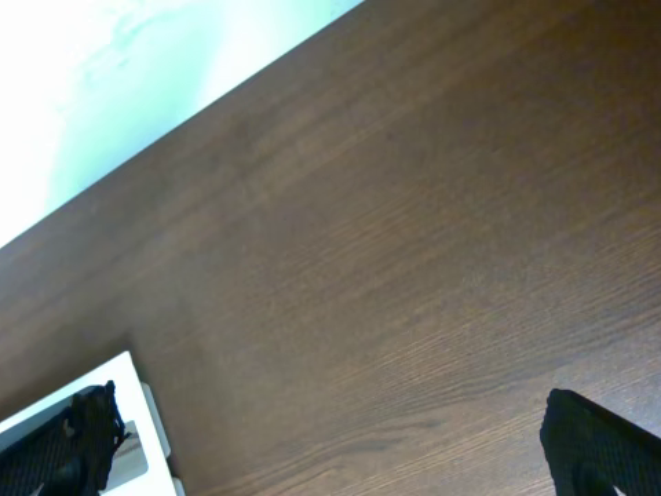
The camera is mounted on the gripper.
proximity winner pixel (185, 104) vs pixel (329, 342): Pixel (329, 342).
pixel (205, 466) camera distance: 0.447 metres.
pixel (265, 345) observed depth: 0.454 metres.
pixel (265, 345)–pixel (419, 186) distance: 0.221 metres.
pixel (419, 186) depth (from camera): 0.439 metres.
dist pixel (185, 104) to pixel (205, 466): 0.396 metres.
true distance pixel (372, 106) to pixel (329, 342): 0.247 metres.
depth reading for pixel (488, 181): 0.420 metres.
